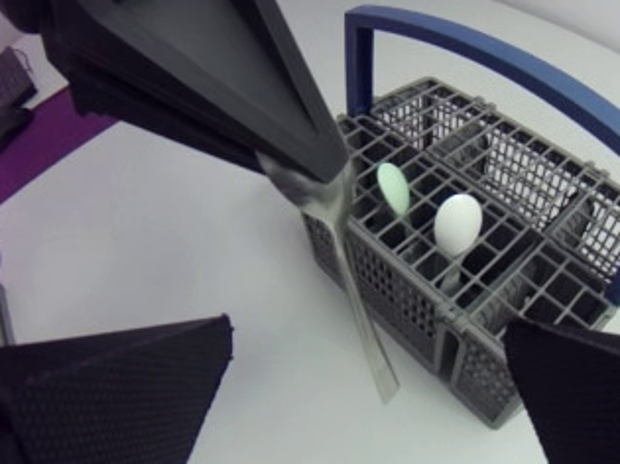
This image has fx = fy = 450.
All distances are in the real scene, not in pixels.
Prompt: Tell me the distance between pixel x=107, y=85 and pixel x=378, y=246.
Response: 17.6 cm

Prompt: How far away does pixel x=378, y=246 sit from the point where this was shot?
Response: 24.7 cm

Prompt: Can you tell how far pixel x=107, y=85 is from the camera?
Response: 10.5 cm

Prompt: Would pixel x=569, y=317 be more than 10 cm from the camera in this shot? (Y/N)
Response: Y

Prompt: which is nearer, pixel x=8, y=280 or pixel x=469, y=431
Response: pixel x=469, y=431

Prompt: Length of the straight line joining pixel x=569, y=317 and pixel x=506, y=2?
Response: 69.3 cm

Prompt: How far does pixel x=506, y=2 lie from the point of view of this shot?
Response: 67.0 cm

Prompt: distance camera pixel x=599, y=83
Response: 49.2 cm

